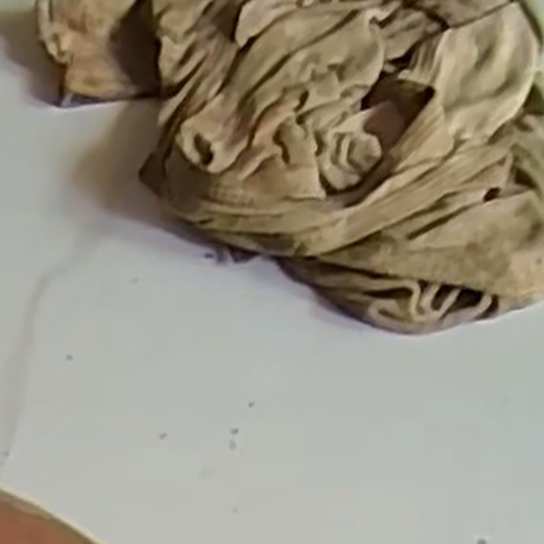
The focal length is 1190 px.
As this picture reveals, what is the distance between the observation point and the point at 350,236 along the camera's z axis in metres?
0.415

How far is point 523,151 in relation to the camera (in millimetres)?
456

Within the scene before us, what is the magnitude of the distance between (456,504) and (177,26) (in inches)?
8.76

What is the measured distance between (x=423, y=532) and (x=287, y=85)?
187mm

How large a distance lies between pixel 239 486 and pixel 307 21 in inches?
7.79

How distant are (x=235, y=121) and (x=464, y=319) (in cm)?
11.6

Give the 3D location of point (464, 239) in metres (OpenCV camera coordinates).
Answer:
(0.067, -0.011, 0.415)

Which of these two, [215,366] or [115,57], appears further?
[115,57]

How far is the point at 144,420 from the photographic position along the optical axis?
38.9cm

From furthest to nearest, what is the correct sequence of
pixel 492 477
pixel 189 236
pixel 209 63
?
pixel 209 63
pixel 189 236
pixel 492 477

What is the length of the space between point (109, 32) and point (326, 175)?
0.122 meters

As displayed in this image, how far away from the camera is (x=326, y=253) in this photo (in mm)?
417

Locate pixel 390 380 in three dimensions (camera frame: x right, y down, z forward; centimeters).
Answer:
(4.0, 3.7, 40.2)

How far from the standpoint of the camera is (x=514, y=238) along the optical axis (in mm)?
420

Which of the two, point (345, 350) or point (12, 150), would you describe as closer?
point (345, 350)

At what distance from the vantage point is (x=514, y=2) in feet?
1.612

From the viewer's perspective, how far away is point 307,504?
0.376m

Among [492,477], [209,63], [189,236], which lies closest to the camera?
[492,477]

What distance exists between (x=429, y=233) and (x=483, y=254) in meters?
0.020

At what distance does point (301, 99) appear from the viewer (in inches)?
17.99

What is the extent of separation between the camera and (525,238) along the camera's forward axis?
0.423 metres

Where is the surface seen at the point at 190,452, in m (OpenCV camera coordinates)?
(-0.026, 0.058, 0.384)

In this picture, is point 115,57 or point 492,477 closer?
point 492,477
